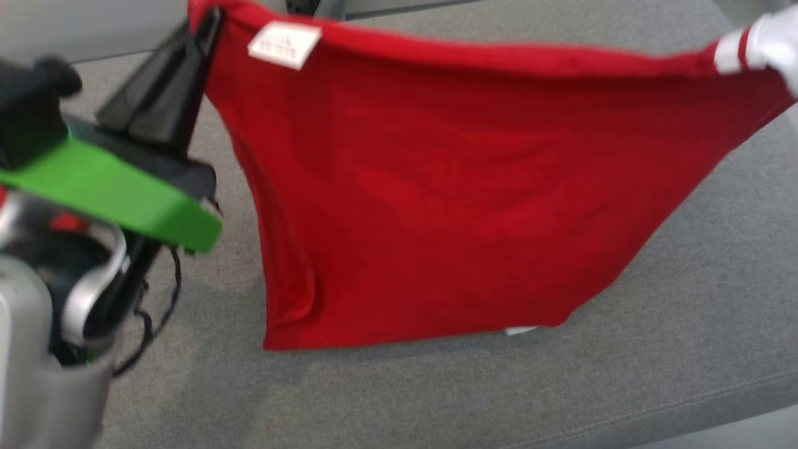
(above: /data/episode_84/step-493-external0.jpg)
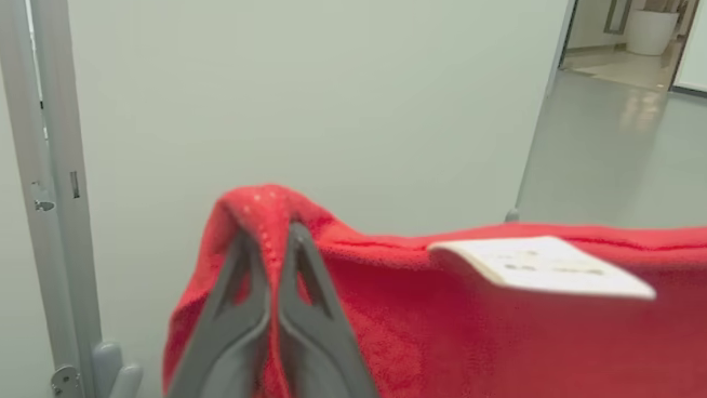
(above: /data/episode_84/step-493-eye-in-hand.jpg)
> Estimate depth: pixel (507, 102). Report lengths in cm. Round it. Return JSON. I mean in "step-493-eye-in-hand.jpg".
{"value_cm": 113}
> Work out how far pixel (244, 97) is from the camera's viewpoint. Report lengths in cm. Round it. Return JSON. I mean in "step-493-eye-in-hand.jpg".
{"value_cm": 71}
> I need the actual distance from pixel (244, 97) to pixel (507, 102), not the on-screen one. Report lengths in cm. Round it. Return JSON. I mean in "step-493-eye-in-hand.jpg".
{"value_cm": 62}
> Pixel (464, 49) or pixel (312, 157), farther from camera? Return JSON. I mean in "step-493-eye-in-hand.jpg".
{"value": "pixel (464, 49)"}
